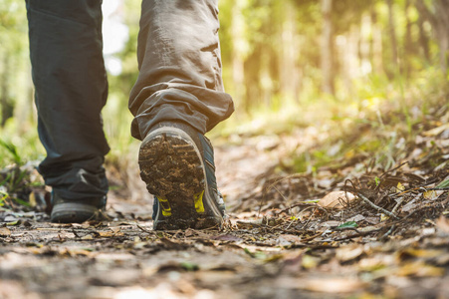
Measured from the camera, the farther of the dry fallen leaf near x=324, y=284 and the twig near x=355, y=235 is the twig.
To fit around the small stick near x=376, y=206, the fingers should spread 0.6cm.
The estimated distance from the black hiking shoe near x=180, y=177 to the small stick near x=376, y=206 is 32.2cm.
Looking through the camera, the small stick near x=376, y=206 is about 90.3cm away.
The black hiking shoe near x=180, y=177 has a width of 11.5cm.
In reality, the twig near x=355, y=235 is 0.6cm wide.
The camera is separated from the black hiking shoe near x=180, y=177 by 90.4cm.
